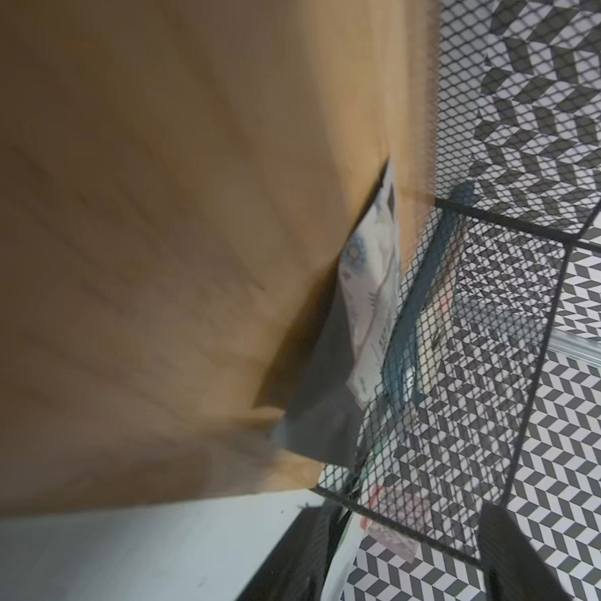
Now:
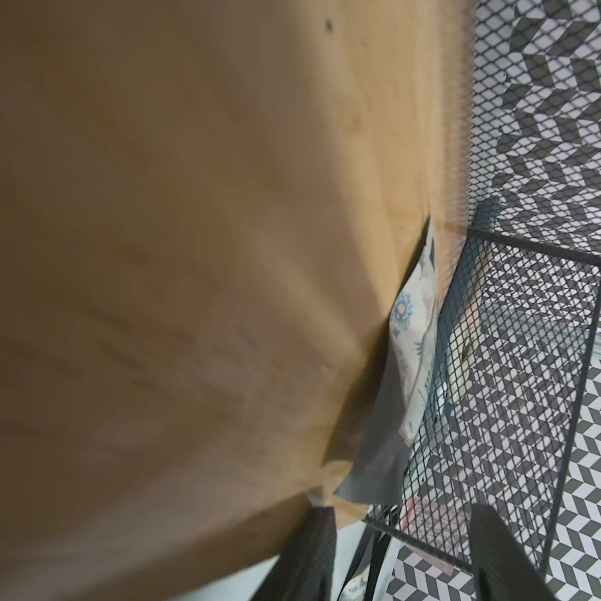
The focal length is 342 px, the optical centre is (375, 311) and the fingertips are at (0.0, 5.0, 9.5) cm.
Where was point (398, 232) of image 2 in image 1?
[350, 160]
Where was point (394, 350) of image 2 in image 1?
[343, 294]
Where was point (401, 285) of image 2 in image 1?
[354, 225]
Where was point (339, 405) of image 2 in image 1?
[276, 341]
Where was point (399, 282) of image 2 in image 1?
[351, 222]
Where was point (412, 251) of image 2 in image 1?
[368, 192]
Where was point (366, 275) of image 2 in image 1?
[308, 189]
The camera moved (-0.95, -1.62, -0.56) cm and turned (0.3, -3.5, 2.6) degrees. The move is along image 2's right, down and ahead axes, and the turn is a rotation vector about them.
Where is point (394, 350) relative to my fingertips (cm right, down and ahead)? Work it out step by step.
In image 1: (343, 294)
Lens distortion: small
Without the rotation = (343, 294) rotated by (-0.3, 3.5, -2.6) degrees = (363, 297)
Disparity in y = 297 - 350 = -53 px
Pixels from centre = 297 - 311 = -14 px
Depth = (focal length · move down - pixels from centre · move ahead) / disparity = (342 · (-1.62) - (-14) · (-0.56)) / (-53) = (-554.04 - 7.84) / (-53) = -561.88 / (-53) = 10.6 cm
Right of the camera = (x - centre x) · depth / focal length = (394 - 375) · 10.6 / 342 = 0.6 cm
Down from the camera = (y - centre y) · depth / focal length = (350 - 311) · 10.6 / 342 = 1.2 cm
From the fingertips = (right, down, depth) - fingertips = (0.6, 1.2, 10.6) - (0.0, 5.0, 9.5) = (0.6, -3.8, 1.1) cm
If I closed now, would that point be between the fingertips? no
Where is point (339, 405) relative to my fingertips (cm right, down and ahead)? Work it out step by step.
In image 1: (276, 341)
Lens distortion: small, but non-square pixels can throw off triangulation
Depth ≈ 9.9 cm
Right of the camera ≈ -1.0 cm
Down from the camera ≈ 2.5 cm
From the fingertips = (right, down, depth) - fingertips = (-1.0, 2.5, 9.9) - (0.0, 5.0, 9.5) = (-1.0, -2.5, 0.4) cm
If I closed now, would that point be between the fingertips? no
